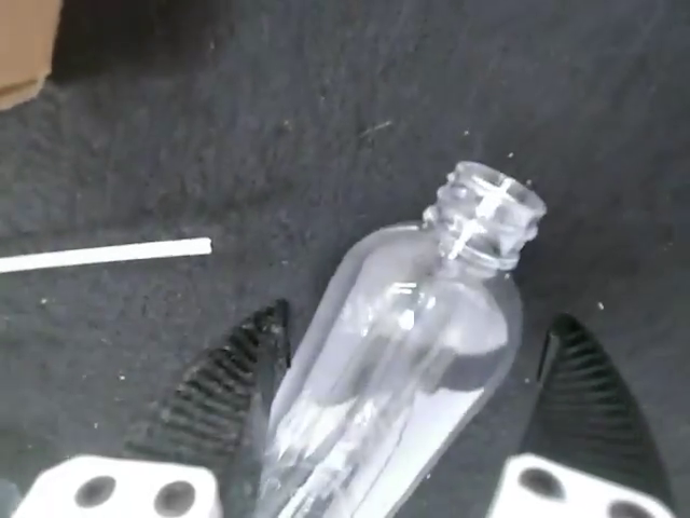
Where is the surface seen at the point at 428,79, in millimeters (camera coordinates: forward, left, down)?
(102, -19, -36)

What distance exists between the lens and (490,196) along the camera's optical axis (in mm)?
104

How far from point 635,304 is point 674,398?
0.120 ft

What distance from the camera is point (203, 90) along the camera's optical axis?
106mm

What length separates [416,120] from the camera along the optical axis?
0.349ft

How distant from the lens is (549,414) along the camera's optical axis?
0.090m

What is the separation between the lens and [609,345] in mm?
131

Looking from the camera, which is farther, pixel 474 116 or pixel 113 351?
pixel 113 351

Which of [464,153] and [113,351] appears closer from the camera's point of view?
[464,153]

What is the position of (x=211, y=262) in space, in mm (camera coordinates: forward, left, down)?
(127, 33, 2)

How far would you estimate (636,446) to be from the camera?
8.1 centimetres

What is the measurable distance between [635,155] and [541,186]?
0.065ft

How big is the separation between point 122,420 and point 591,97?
0.521 feet

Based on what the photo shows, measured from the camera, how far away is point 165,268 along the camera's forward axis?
12.9 cm

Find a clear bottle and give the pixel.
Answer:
(415,345)

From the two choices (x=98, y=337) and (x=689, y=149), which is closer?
(x=689, y=149)

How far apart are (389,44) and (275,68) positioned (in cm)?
2.4

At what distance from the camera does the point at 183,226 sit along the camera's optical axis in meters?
0.123
